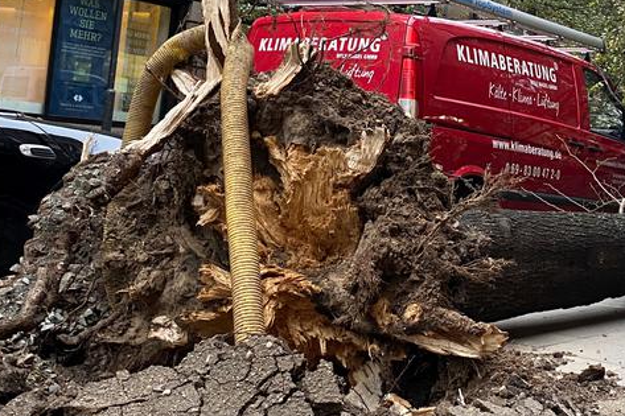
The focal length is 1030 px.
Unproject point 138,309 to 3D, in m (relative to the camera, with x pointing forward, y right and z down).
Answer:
(5.18, -0.87, 0.51)

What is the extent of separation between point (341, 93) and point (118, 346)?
6.17 feet

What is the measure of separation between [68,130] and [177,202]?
142cm

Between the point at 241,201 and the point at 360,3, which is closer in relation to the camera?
the point at 241,201

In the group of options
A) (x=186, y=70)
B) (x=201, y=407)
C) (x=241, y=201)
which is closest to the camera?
(x=201, y=407)

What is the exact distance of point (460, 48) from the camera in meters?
9.46

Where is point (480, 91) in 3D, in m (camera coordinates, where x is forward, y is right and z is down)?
(9.66, 1.57, -1.09)

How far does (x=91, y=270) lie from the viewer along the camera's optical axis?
5.38 meters

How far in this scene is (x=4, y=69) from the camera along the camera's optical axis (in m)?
18.4

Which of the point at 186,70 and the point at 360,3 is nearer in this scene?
the point at 186,70

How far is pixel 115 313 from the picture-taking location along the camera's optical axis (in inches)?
204

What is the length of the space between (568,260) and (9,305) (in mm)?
4079

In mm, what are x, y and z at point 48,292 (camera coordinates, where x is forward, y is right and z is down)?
(4921, -1252, 401)

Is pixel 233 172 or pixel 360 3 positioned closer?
pixel 233 172

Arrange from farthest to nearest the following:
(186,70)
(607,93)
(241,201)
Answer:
(607,93)
(186,70)
(241,201)

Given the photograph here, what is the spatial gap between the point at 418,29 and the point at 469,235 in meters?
3.64

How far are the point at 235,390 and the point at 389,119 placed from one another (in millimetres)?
2109

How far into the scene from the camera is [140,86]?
6.15 m

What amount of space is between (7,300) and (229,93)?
151 cm

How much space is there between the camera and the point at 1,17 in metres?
18.3

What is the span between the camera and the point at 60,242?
5.23m

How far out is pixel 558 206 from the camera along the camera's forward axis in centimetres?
1079

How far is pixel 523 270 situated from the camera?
22.2 ft
